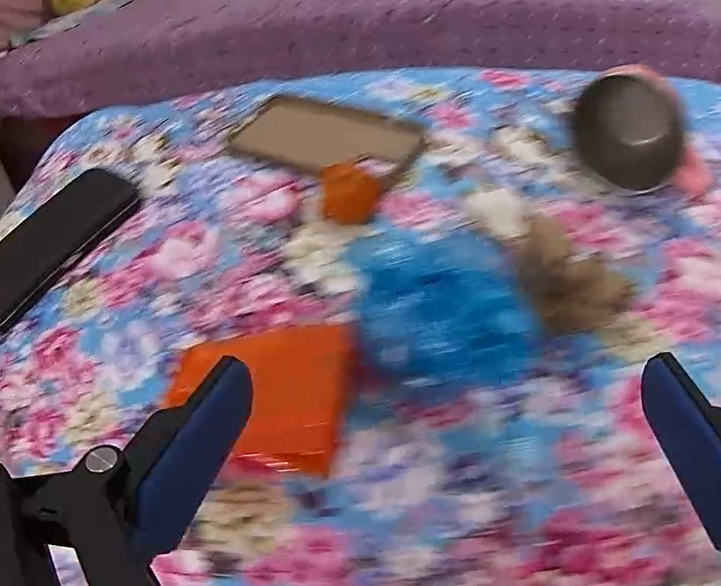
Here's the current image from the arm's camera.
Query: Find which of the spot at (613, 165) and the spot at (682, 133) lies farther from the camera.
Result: the spot at (613, 165)
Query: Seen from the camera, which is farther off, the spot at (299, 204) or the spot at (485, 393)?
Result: the spot at (299, 204)
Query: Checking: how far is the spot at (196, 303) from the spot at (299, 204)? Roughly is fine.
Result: about 90 millimetres
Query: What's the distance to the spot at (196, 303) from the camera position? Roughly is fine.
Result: about 245 millimetres
